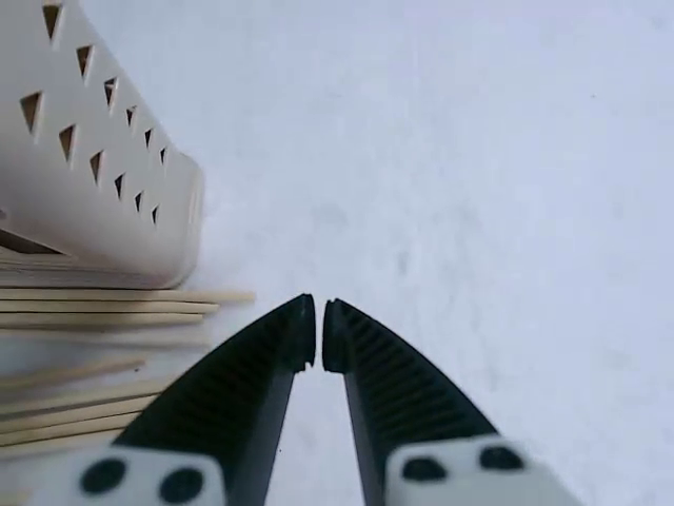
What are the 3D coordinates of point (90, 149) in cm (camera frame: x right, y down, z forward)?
(-7.3, -2.9, 14.6)

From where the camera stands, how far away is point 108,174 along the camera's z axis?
158 millimetres

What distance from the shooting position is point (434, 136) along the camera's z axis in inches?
10.02

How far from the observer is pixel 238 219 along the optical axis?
24.7 centimetres

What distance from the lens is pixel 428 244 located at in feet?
0.787

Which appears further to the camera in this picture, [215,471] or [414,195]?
[414,195]

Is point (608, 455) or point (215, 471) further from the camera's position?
point (608, 455)

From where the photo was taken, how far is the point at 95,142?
0.487ft

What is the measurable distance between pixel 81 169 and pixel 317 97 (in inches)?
5.92

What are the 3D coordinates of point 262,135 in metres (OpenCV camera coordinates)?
(-0.037, -0.060, 0.258)

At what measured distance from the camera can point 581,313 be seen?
0.753ft

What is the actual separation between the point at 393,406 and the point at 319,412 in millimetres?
138

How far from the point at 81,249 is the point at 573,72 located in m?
0.256

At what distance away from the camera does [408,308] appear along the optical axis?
23.2 centimetres

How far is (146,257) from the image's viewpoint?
201mm

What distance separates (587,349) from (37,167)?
0.231 meters

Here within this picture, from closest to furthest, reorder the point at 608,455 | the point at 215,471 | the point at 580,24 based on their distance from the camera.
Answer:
the point at 215,471 → the point at 608,455 → the point at 580,24

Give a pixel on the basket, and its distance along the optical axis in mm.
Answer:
(96,179), 153 mm
